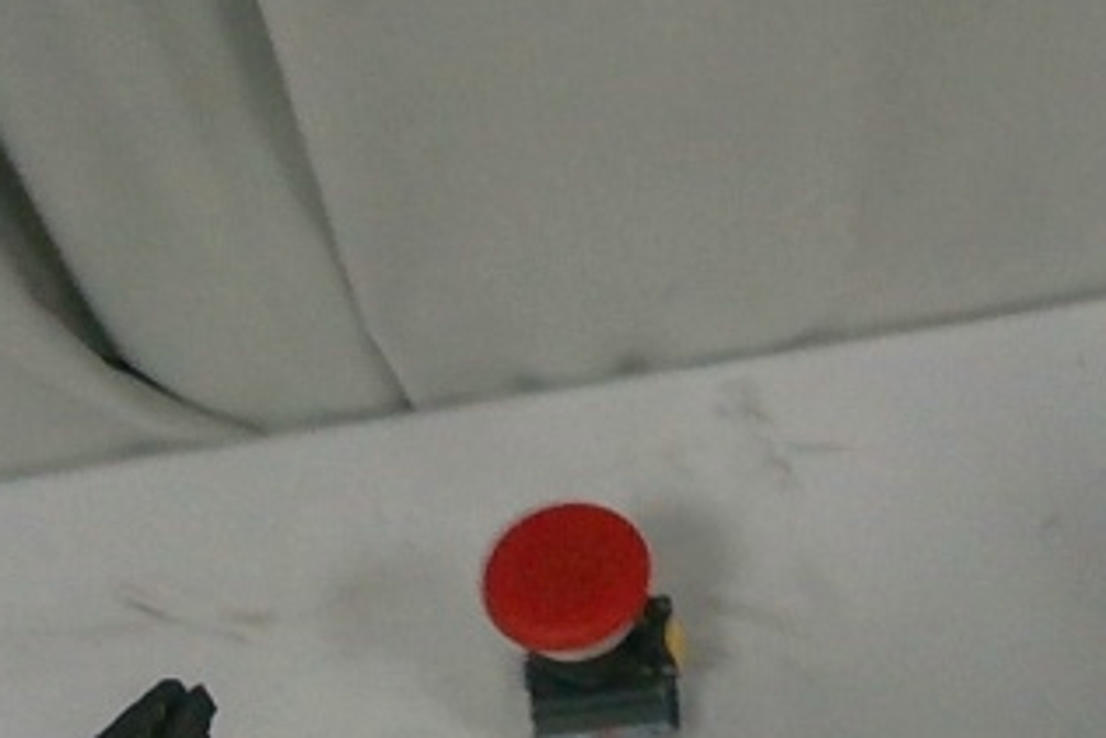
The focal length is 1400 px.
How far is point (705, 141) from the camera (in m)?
0.350
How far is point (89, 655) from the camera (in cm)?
40.9
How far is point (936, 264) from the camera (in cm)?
40.7
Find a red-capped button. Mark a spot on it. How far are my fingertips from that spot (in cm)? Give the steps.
Where the fingertips would meet: pixel (717, 686), depth ≈ 10.0 cm
Red-capped button: pixel (572, 568), depth ≈ 31.5 cm
Forward = object depth - fingertip depth = 31.5 - 10.0 = 21.5 cm
Right of the fingertips ≈ -1.6 cm
Down from the fingertips ≈ 2.2 cm
Straight-line distance = sqrt(forward^2 + right^2 + down^2) = sqrt(21.5^2 + (-1.6)^2 + 2.2^2) = 21.7 cm
